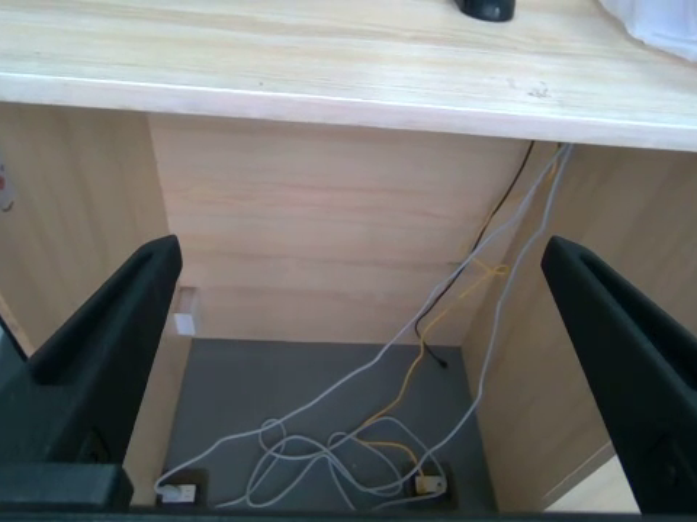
closer to viewer the spot at pixel [659, 231] vs the spot at pixel [265, 328] = the spot at pixel [659, 231]
camera-to-spot at pixel [484, 224] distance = 102 cm
the spot at pixel [243, 268] vs the spot at pixel [231, 174] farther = the spot at pixel [243, 268]
the spot at pixel [167, 122]-the spot at pixel [434, 390] closer to camera = the spot at pixel [167, 122]
